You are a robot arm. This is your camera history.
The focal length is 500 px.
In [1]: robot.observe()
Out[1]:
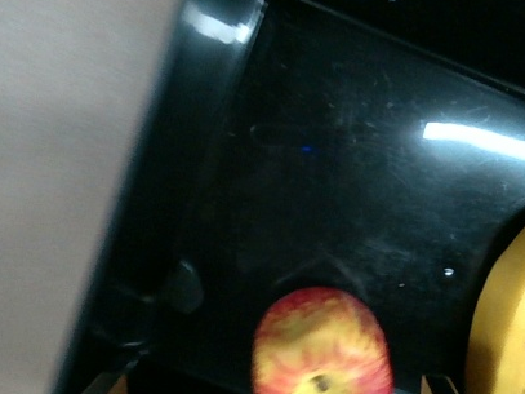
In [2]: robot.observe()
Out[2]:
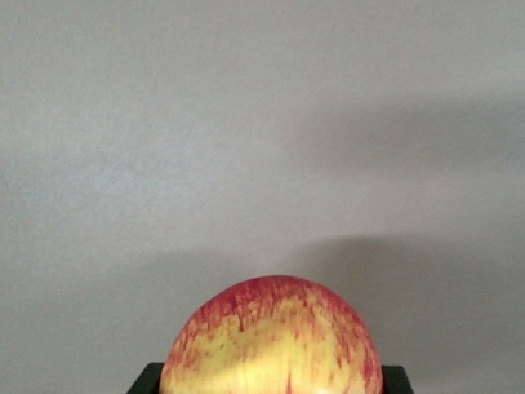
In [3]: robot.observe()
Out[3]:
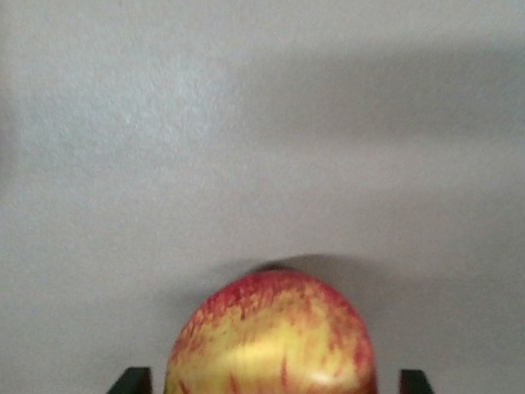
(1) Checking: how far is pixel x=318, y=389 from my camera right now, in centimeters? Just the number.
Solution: 13.2
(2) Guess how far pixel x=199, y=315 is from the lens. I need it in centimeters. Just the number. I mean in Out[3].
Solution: 16.4
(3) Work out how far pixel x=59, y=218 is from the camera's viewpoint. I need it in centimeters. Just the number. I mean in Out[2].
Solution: 25.5
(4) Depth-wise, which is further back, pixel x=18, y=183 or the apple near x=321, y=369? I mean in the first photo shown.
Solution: pixel x=18, y=183
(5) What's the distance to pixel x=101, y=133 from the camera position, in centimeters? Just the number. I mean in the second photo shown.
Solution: 24.9
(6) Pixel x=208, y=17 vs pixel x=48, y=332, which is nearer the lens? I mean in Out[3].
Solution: pixel x=208, y=17
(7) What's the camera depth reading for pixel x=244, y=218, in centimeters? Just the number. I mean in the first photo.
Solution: 28.1
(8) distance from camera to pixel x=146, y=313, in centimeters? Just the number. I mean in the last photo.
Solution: 20.3
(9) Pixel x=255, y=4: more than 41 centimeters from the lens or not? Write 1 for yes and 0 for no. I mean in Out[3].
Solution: 0
